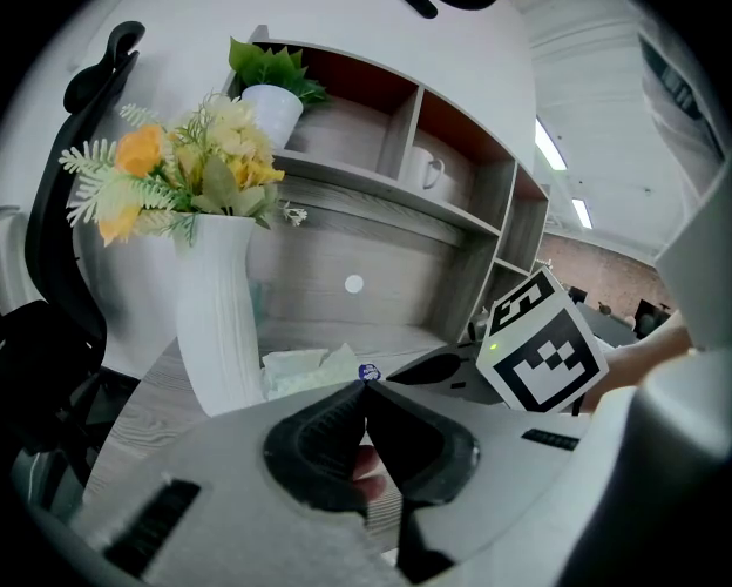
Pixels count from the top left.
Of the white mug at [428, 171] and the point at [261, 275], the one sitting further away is the point at [261, 275].
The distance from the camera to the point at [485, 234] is four hundred nine millimetres.
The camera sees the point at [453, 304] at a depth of five hundred four millimetres.
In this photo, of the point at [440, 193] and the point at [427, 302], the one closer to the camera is the point at [440, 193].
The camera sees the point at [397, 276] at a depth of four hundred eighty millimetres.
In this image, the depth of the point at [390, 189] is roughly two hundred eighty-four millimetres.
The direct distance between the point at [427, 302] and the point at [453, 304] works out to eighty-one millimetres.
